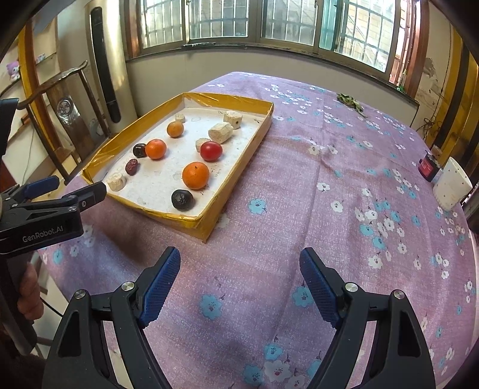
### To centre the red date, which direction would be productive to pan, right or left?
Left

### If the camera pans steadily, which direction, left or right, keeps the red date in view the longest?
Left

